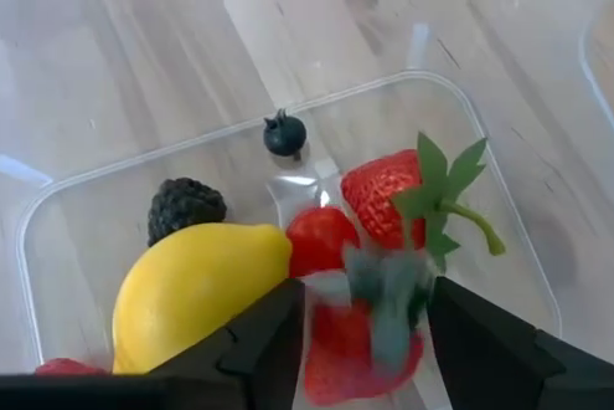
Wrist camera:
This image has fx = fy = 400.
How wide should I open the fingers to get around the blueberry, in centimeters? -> The blueberry: about 1.4 cm.
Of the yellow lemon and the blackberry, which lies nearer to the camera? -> The closer one is the yellow lemon.
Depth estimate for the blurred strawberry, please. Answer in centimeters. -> I'd say 10.3 cm.
